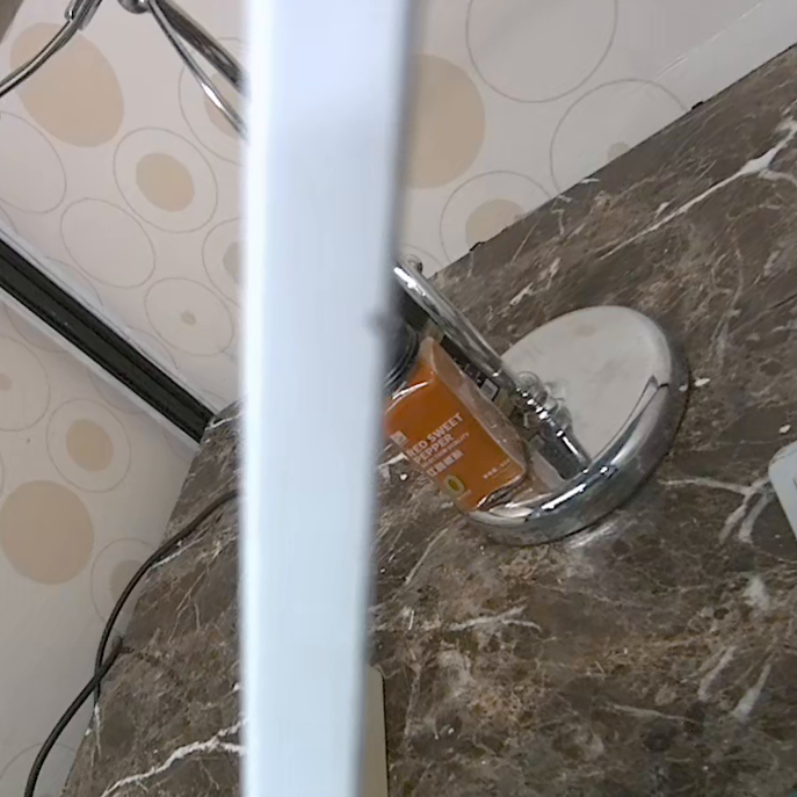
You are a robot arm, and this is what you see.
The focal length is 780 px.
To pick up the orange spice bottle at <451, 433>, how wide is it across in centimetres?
Roughly 4.8 cm.
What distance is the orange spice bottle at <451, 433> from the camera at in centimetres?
Roughly 40.0 cm.
